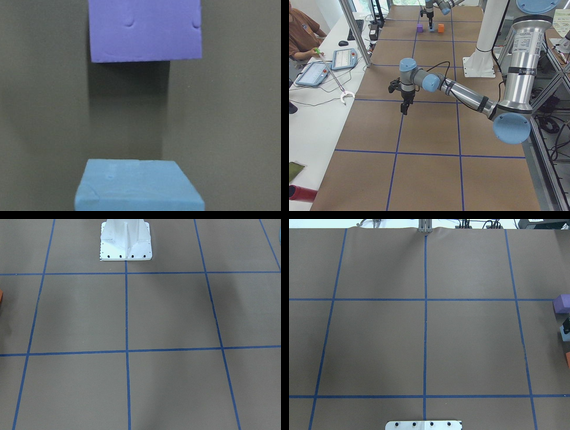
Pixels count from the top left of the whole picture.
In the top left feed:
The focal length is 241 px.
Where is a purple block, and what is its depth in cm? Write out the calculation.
Position in the image: (145, 9)
Edge pixels: (89, 11), (200, 8)
Span in pixels = sqrt((200 - 89)^2 + (11 - 8)^2) = 111 px
Real span ≈ 6.0 cm
Distance = focal length * real span / span in pixels = 241 * 6.0 / 111 = 13.0 cm
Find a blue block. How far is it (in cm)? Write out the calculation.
Position in the image: (137, 185)
Edge pixels: (79, 184), (192, 184)
Span in pixels = 192 - 79 = 113 px
Real span ≈ 5.7 cm
Distance = focal length * real span / span in pixels = 241 * 5.7 / 113 = 12.2 cm
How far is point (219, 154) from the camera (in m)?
0.201
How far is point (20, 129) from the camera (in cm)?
19.0
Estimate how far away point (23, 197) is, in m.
0.194
